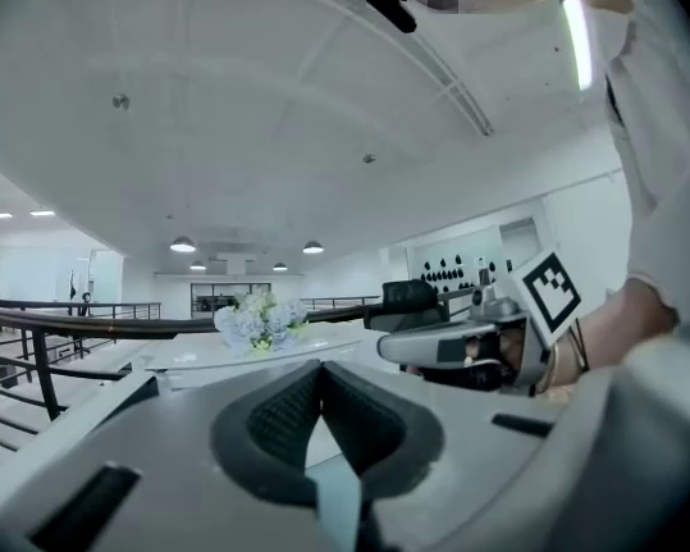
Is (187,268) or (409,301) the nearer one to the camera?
(409,301)

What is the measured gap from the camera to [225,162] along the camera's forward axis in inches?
105.86

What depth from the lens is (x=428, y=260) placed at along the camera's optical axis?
17.818 feet

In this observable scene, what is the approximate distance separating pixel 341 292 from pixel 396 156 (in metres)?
4.12

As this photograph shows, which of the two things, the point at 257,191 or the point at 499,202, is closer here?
the point at 499,202

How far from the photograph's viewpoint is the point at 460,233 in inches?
181.38

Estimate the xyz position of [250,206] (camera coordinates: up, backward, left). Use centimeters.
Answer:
(172.1, -426.6, 233.9)

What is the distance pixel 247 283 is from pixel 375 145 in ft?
18.40

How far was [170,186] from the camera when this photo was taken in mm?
2767

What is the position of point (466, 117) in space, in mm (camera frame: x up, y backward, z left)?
(2269, -2089, -1844)

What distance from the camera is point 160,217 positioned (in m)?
3.47

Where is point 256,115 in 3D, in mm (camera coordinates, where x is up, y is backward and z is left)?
(2197, -1978, 1166)

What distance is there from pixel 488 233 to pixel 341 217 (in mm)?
3908

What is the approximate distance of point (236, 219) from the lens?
15.372 ft

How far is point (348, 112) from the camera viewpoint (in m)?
2.19

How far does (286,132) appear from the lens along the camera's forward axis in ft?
7.90

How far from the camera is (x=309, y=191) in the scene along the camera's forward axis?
4.16m

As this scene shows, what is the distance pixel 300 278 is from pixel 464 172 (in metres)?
5.80

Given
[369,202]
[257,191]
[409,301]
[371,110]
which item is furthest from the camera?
[369,202]

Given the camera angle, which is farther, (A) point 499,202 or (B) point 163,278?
(B) point 163,278

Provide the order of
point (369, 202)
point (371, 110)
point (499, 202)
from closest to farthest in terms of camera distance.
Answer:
1. point (371, 110)
2. point (499, 202)
3. point (369, 202)

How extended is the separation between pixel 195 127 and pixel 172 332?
9.872ft

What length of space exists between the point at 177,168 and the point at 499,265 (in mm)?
7130
